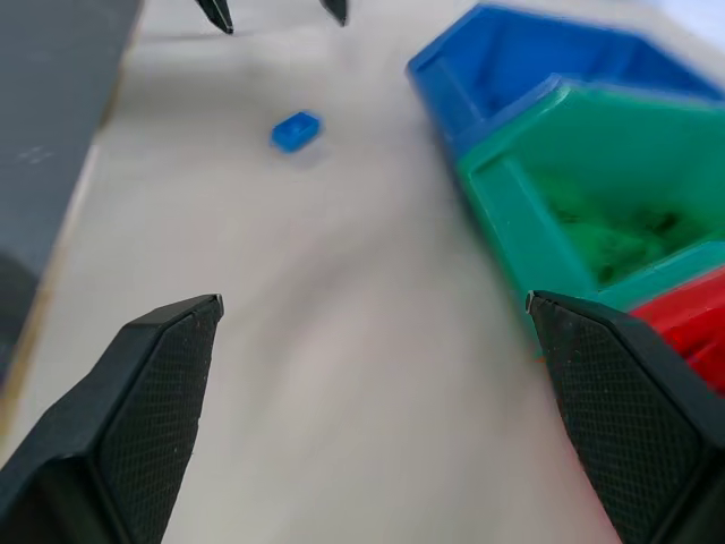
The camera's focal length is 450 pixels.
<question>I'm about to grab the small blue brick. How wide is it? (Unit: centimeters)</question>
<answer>Roughly 1.8 cm</answer>
